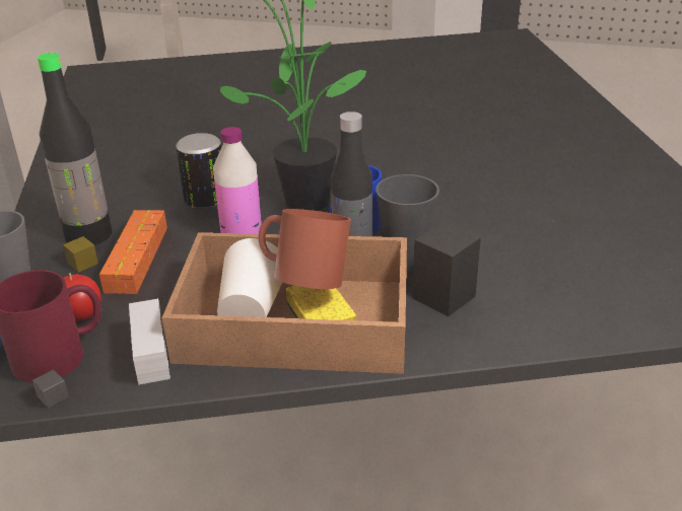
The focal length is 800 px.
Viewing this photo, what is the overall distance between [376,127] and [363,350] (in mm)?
731

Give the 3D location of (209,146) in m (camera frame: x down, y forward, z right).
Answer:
(-0.179, 1.312, -0.216)

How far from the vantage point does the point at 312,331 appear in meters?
0.983

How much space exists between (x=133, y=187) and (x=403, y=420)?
868 mm

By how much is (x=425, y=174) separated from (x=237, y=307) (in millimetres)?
544

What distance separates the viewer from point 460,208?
1.345 m

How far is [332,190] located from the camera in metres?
1.156

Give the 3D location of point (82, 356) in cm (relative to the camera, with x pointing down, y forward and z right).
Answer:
(13.3, 104.6, -34.0)

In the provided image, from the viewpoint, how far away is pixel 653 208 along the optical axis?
4.372 feet

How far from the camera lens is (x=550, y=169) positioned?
4.762 ft

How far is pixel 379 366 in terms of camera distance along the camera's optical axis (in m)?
1.006

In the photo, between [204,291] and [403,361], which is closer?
[403,361]

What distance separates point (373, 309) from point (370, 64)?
960mm

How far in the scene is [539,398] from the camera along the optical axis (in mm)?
1957

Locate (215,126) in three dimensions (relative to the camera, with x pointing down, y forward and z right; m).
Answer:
(-0.266, 1.643, -0.258)

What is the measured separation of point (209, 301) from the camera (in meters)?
1.137

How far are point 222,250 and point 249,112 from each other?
61.6 centimetres

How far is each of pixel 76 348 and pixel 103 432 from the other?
93.7 centimetres

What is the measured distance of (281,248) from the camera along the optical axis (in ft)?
3.389
